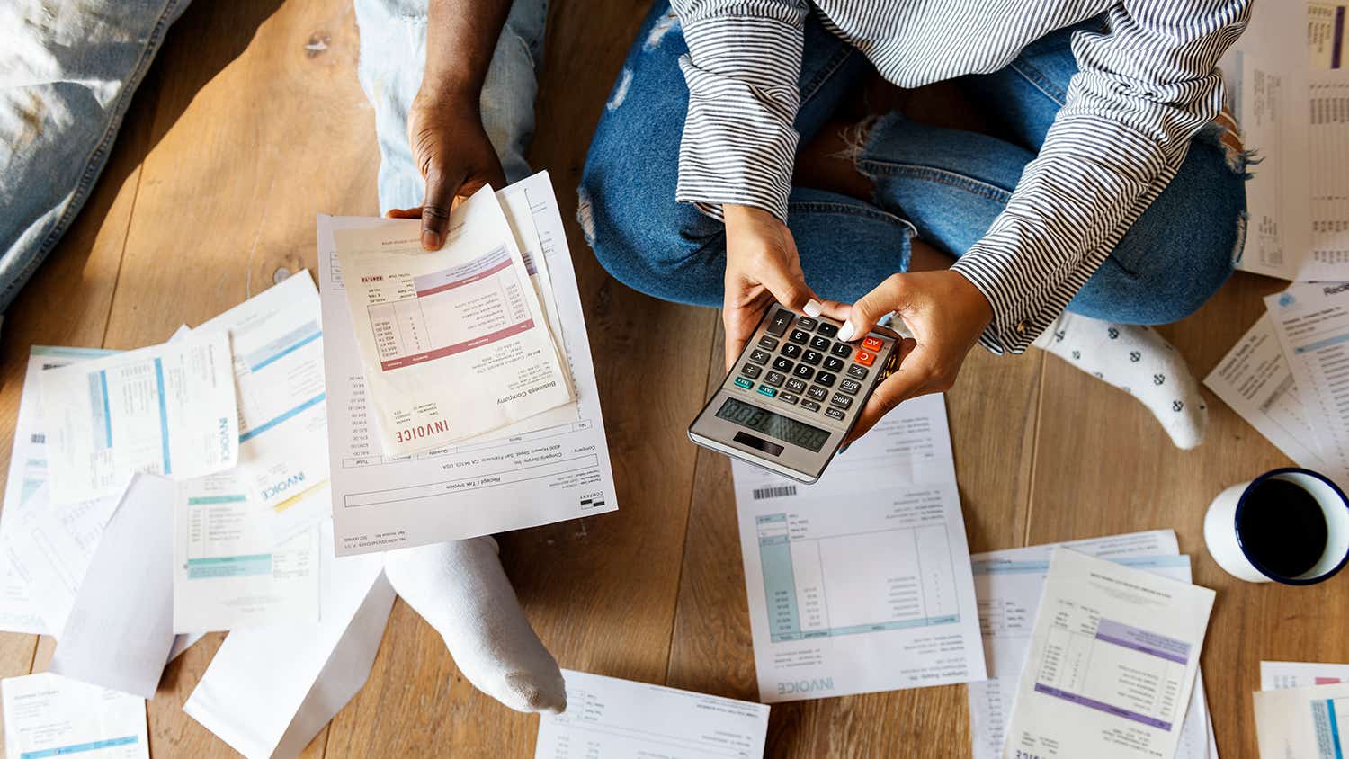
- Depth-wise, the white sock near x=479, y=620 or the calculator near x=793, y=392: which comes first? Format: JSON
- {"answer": "calculator"}
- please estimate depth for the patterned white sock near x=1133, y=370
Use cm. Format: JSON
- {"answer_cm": 107.7}
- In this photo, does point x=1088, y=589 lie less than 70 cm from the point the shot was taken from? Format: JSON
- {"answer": false}
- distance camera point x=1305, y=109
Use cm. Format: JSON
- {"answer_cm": 115.7}
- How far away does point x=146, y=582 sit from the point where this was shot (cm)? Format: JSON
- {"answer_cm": 109.9}
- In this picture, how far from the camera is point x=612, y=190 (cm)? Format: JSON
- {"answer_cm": 98.7}
